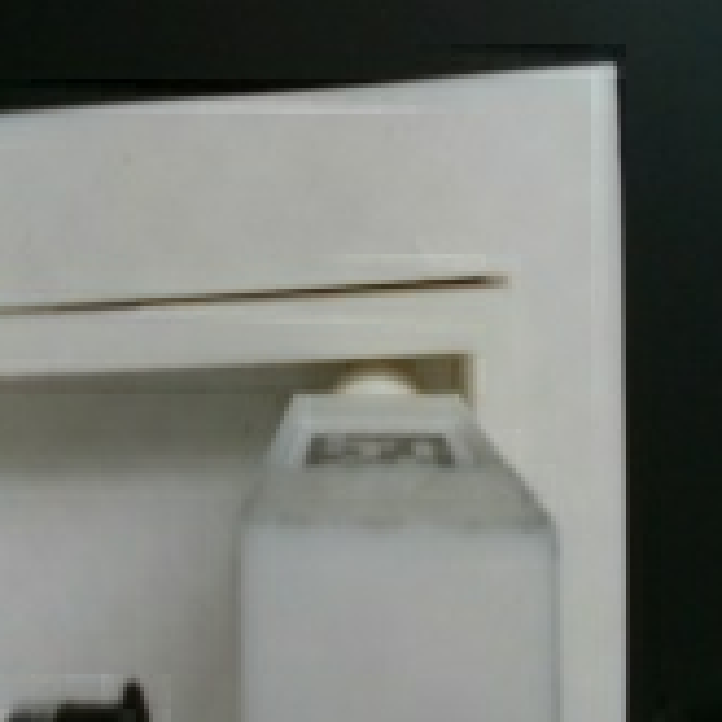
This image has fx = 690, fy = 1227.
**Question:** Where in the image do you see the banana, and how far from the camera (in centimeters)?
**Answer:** No banana in view.

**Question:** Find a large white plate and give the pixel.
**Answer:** (251,190)

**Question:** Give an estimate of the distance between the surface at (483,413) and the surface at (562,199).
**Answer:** 2.6 cm.

